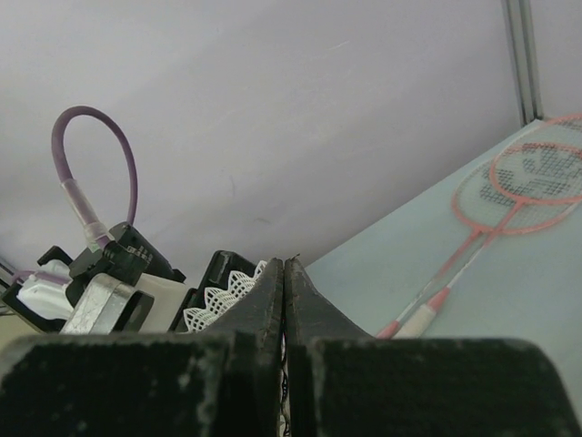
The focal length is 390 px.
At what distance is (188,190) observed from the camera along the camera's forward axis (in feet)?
2.310

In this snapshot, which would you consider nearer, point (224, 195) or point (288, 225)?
point (224, 195)

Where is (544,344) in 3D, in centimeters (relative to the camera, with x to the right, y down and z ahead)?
(31.4, 15.7, 48.6)

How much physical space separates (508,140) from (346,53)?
0.391 meters

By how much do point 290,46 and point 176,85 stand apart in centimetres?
19.5

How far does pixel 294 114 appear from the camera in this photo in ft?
2.291

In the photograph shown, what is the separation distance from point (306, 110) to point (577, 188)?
1.514 feet

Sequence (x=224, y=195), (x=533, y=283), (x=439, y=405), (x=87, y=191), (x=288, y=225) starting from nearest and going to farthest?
1. (x=439, y=405)
2. (x=533, y=283)
3. (x=87, y=191)
4. (x=224, y=195)
5. (x=288, y=225)

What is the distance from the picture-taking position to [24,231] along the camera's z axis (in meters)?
0.649

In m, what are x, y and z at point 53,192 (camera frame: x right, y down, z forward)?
(-0.392, -0.043, 0.634)

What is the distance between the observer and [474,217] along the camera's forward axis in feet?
2.254

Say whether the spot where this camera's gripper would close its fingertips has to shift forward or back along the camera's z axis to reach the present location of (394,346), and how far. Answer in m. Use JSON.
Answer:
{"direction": "back", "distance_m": 0.115}

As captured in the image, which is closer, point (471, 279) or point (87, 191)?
point (471, 279)

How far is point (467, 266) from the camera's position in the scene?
2.033 ft

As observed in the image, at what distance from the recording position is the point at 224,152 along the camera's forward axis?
691 millimetres

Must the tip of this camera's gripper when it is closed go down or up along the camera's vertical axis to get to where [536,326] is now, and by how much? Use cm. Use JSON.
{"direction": "down", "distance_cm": 12.1}

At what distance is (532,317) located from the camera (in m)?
0.518

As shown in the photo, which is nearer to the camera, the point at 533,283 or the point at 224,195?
the point at 533,283

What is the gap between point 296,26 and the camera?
24.83 inches

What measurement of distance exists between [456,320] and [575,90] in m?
0.502

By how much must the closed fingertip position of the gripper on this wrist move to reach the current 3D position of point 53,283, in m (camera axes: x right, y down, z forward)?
(-0.278, 0.059, 0.305)

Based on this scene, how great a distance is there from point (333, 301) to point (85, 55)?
55.2 centimetres

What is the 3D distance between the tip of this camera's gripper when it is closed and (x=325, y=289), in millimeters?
593

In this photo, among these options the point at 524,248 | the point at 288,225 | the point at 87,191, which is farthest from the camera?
the point at 288,225

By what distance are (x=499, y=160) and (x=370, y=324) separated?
1.357 feet

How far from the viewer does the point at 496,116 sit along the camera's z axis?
83.3 centimetres

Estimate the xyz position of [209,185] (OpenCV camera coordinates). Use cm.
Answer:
(-14.9, -6.0, 71.1)
